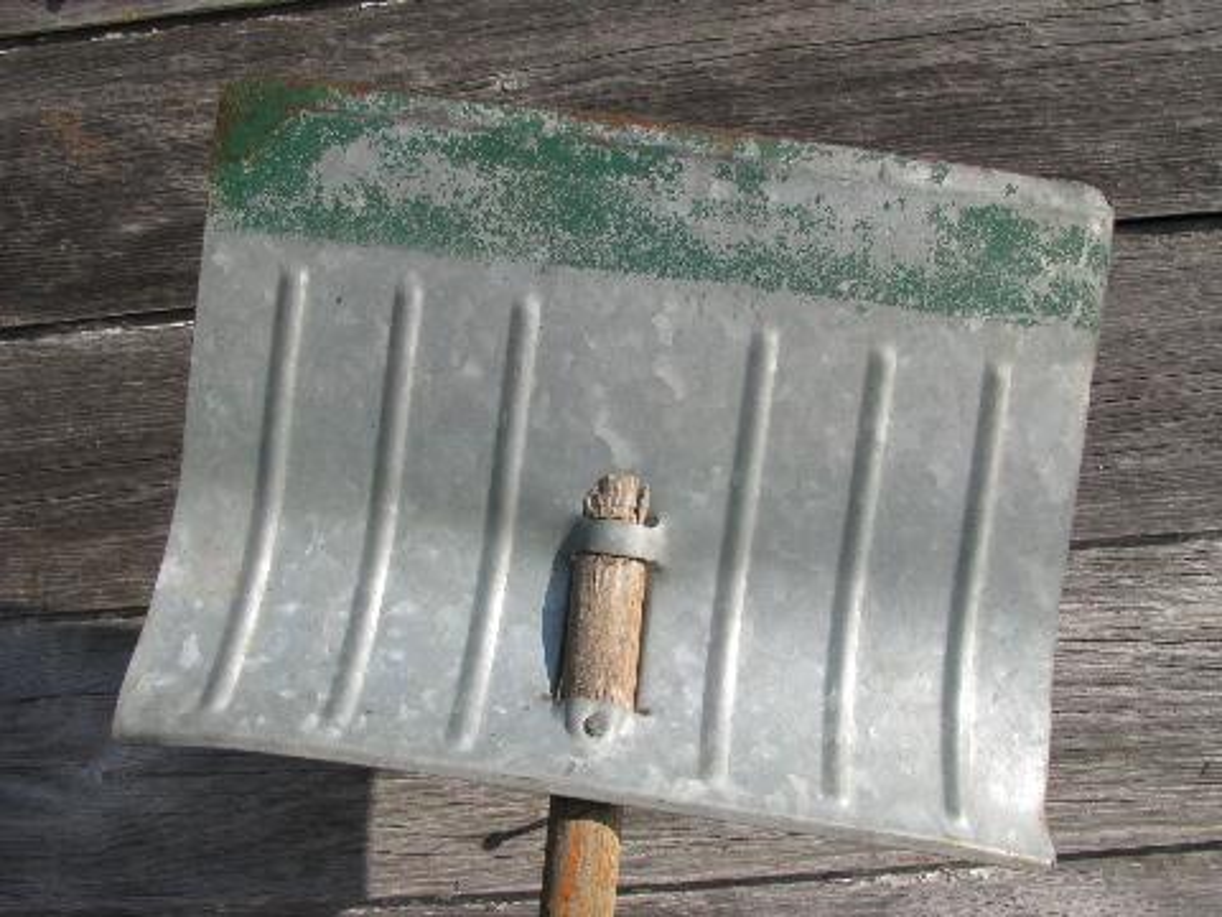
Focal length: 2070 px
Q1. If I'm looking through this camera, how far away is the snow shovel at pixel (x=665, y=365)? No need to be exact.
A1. 106 centimetres.

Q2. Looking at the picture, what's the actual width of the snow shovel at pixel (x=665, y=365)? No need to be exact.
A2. 45 centimetres.

